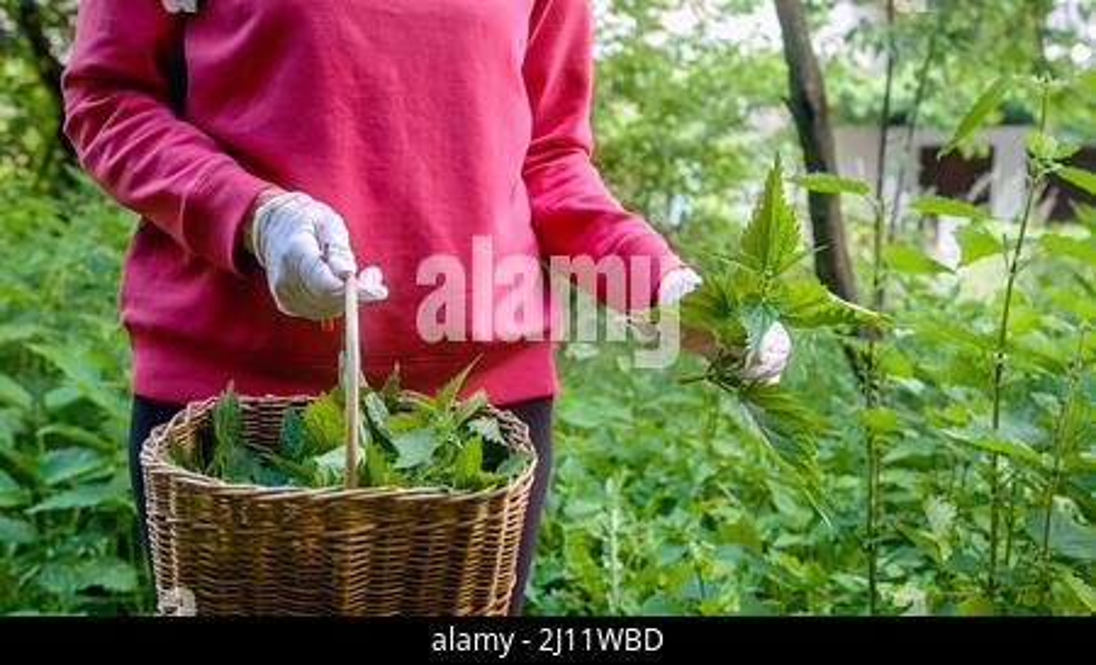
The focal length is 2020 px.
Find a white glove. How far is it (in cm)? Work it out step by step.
Location: (765, 347)
Edges: (666, 276), (783, 369)
Apparent size = √((783 - 666)² + (369 - 276)²) = 149 px
Real size ≈ 14.4 cm
Depth = focal length × real size / apparent size = 2020 × 14.4 / 149 = 195.2 cm
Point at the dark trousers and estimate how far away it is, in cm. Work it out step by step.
Location: (524, 412)
Edges: (130, 442), (544, 485)
Apparent size = √((544 - 130)² + (485 - 442)²) = 416 px
Real size ≈ 43.2 cm
Depth = focal length × real size / apparent size = 2020 × 43.2 / 416 = 209.8 cm
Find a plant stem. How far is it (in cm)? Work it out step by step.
Location: (1002, 339)
Edges: (987, 593), (1046, 81)
Apparent size = √((1046 - 987)² + (593 - 81)²) = 515 px
Real size ≈ 56.1 cm
Depth = focal length × real size / apparent size = 2020 × 56.1 / 515 = 220.0 cm
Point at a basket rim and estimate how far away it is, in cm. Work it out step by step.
Location: (320, 493)
Edges: (140, 459), (529, 478)
Apparent size = √((529 - 140)² + (478 - 459)²) = 389 px
Real size ≈ 33.4 cm
Depth = focal length × real size / apparent size = 2020 × 33.4 / 389 = 173.4 cm
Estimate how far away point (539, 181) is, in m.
2.238
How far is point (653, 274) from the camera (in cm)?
205.0
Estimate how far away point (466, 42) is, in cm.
206.3
